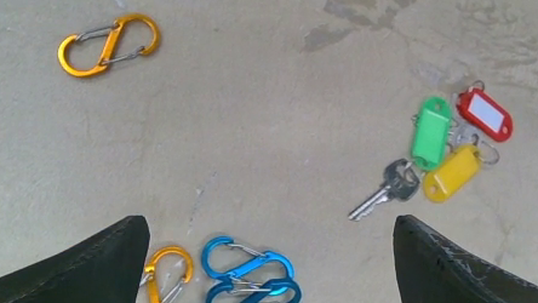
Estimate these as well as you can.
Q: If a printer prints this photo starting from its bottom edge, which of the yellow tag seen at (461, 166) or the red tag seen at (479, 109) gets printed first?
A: the yellow tag
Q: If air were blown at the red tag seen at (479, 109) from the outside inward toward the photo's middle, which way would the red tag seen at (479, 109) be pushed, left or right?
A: left
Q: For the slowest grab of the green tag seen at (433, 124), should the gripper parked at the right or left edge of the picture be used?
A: left
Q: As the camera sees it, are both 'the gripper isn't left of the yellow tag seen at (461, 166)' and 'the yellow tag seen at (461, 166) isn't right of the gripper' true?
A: no
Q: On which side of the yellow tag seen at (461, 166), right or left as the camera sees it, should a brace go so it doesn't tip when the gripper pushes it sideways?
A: right
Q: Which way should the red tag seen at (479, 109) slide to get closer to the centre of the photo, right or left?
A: left
